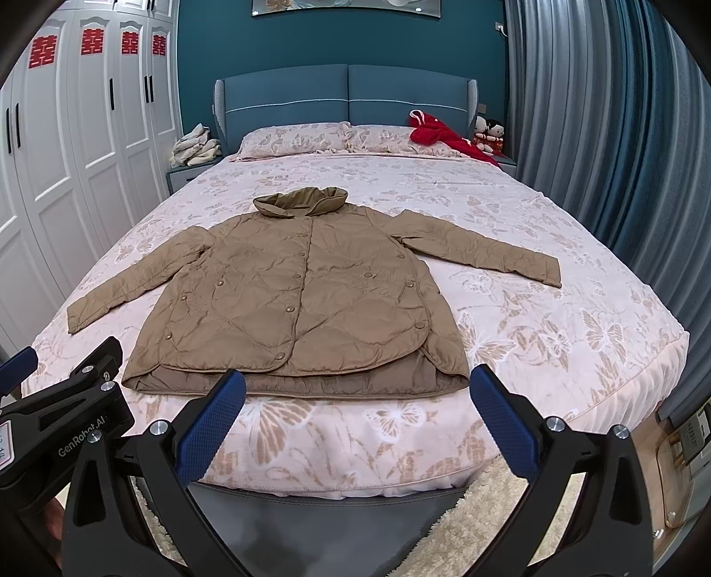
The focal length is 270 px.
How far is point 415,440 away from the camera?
0.27 meters

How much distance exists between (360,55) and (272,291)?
2.00 m

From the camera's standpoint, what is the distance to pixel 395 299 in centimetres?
41.2

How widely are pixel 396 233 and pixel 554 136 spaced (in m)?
1.62

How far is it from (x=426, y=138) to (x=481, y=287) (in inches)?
51.34

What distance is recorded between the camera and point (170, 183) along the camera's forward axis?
164.7 centimetres

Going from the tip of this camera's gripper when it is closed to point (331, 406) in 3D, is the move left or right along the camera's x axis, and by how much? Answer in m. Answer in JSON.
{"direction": "left", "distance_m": 0.030}

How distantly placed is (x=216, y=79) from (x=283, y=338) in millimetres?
2269

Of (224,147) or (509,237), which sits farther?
(224,147)

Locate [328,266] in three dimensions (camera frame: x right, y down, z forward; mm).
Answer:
(-49, -39, 488)

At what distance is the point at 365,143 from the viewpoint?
4.666 feet

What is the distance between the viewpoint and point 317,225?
0.64m

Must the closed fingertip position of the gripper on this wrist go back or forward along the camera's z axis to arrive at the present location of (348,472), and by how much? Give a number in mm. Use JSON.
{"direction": "forward", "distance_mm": 121}

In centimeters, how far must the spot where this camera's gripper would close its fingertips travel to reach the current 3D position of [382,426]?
19.9

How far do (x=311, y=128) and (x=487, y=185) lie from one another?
3.503 ft

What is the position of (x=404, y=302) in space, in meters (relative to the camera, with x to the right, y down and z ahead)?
(0.073, 0.021, 0.404)

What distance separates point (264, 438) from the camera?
268mm

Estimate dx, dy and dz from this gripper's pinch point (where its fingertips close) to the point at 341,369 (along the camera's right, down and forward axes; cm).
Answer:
(-1.8, 5.9, 18.1)

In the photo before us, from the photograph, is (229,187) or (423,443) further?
(229,187)

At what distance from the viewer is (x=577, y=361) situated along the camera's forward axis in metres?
0.32

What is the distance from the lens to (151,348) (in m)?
0.33

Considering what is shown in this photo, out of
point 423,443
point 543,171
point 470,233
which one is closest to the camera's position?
point 423,443

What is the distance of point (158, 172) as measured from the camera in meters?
1.50

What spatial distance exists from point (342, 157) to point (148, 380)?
4.423 feet

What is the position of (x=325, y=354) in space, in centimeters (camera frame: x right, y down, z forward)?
(-3.6, 8.0, 32.2)

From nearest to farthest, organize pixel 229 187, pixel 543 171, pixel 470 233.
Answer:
pixel 470 233 < pixel 229 187 < pixel 543 171
